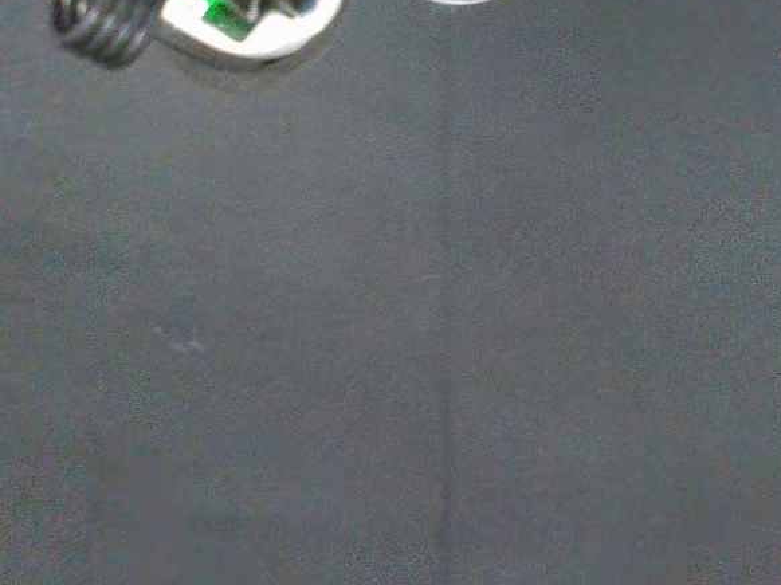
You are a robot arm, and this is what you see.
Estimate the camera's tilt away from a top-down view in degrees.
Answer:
about 33°
